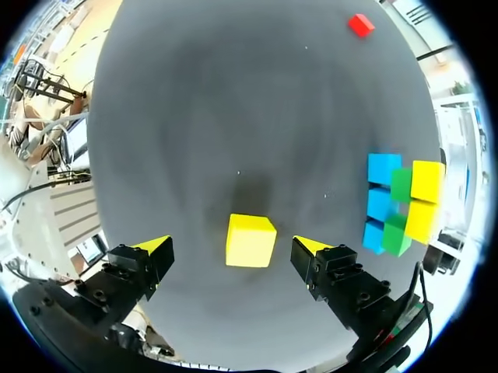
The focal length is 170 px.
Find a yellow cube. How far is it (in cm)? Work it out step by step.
Location: (251, 237)
Opposite edges: (227, 239), (274, 243)
Size in pixels = sqrt((274 - 227)^2 + (243 - 239)^2) = 47 px
Physical size ≈ 3.0 cm
Distance from the camera = focal length * physical size / size in pixels = 170 * 3.0 / 47 = 10.9 cm
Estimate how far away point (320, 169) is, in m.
0.13
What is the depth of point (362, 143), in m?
0.13
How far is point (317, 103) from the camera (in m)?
0.12
